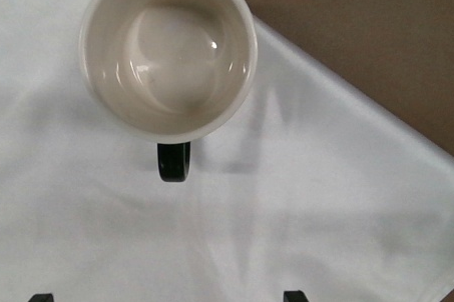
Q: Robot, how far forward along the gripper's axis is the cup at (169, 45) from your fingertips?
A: About 134 mm.
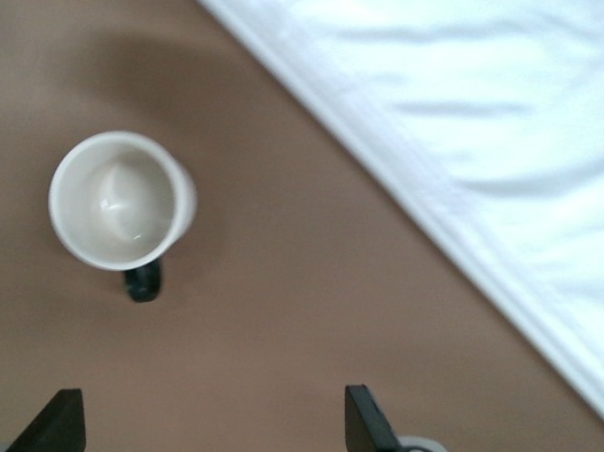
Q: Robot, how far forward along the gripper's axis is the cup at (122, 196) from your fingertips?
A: About 220 mm.
